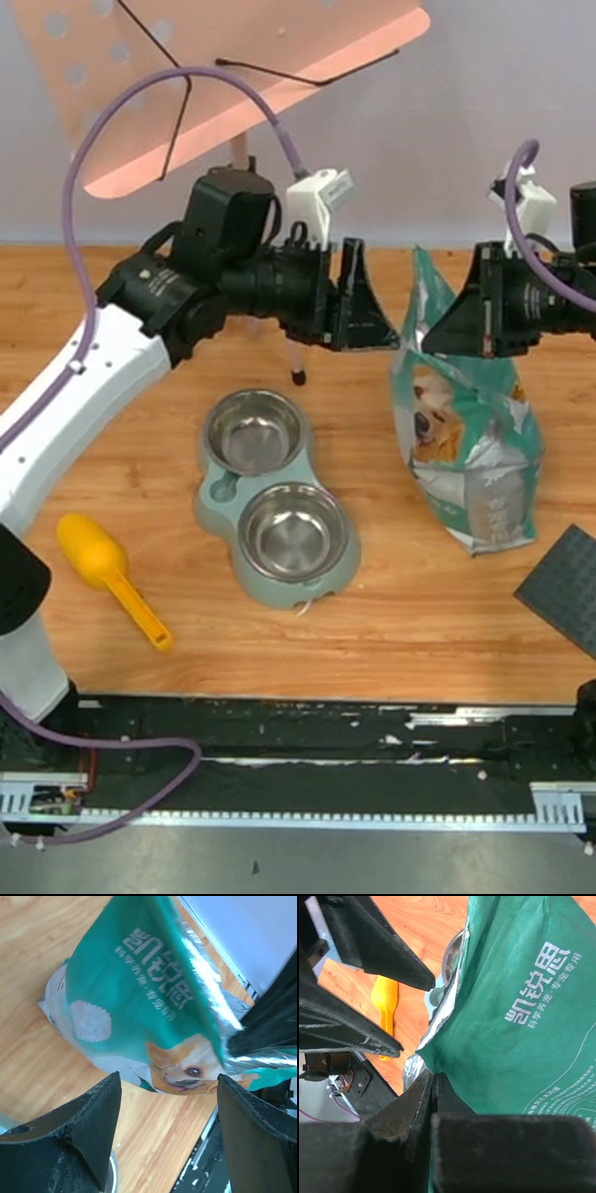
Estimate the distance between the camera and the bag at pixel 139,989. Tell me briefly. Its depth is about 16.8 centimetres.
Looking down from my wrist, is the bag at pixel 139,989 off to my left? (Y/N) Y
